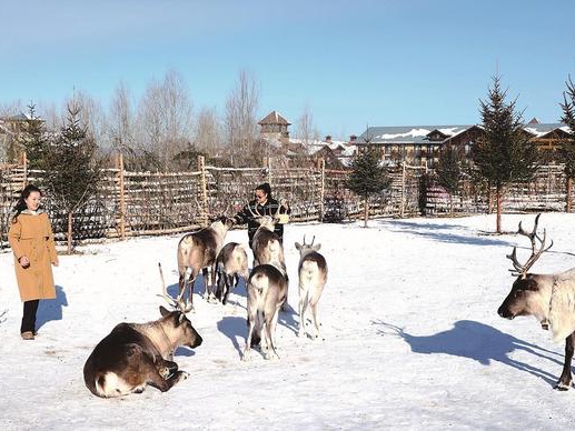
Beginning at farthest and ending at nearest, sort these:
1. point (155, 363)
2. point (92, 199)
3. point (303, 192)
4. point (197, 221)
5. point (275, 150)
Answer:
1. point (275, 150)
2. point (303, 192)
3. point (197, 221)
4. point (92, 199)
5. point (155, 363)

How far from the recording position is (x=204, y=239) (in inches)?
401

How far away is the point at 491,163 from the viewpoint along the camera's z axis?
64.8 ft

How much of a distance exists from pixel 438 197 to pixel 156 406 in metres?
25.8

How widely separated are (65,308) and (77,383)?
3961 millimetres

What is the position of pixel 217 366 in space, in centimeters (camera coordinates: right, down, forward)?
(-75, 162, 700)

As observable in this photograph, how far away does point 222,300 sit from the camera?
400 inches

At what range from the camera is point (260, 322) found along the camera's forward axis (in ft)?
24.3

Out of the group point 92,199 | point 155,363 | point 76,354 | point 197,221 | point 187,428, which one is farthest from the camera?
point 197,221

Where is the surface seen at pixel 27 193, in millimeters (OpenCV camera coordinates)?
(-3166, -264, 7760)

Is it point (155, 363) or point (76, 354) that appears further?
point (76, 354)

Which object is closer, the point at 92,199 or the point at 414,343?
the point at 414,343

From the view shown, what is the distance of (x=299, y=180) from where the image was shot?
81.3ft

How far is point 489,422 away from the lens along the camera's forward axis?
527cm

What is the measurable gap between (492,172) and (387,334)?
1260 cm

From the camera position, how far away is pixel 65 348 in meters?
7.65

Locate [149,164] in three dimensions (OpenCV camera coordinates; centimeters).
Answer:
(-826, -303, 3867)

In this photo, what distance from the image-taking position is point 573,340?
606 cm

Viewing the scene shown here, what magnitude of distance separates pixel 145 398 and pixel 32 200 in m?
3.27

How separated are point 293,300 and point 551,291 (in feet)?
17.0

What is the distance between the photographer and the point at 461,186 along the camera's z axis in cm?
2981

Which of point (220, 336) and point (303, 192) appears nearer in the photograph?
point (220, 336)

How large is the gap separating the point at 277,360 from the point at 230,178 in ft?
51.2
